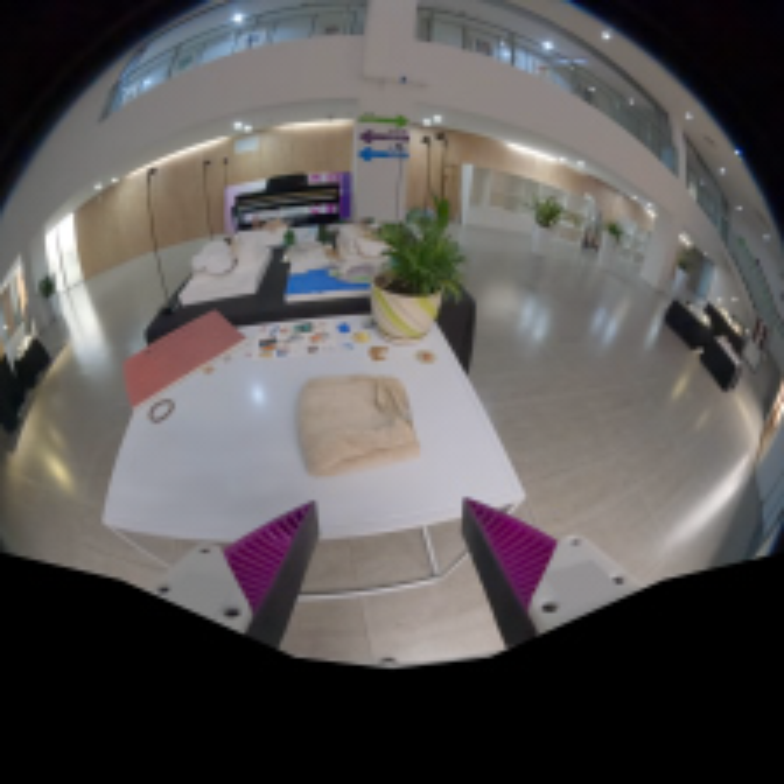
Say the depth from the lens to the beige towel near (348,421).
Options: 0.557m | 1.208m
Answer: 0.557m
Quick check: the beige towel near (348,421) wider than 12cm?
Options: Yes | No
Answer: Yes
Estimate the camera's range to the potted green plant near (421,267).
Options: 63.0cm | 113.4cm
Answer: 63.0cm
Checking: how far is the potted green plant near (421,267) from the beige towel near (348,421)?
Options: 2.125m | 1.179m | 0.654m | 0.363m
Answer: 0.363m
